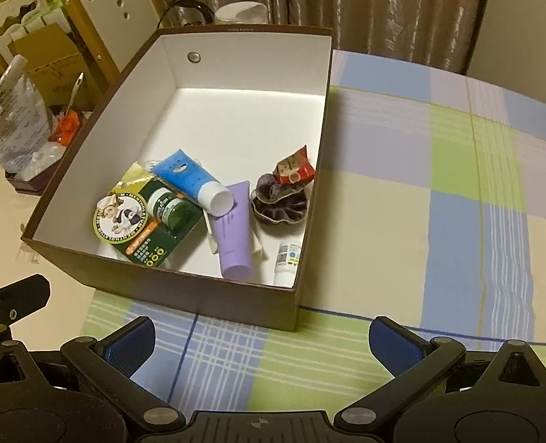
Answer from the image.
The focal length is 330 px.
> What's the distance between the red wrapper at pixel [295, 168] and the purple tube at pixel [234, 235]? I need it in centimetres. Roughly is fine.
10
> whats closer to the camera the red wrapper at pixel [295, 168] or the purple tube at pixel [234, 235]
purple tube
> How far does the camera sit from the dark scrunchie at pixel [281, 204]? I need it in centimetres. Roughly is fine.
34
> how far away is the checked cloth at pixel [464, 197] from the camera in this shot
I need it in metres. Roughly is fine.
0.37
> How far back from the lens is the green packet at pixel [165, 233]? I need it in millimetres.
330
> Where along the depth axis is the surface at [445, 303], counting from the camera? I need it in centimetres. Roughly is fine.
30
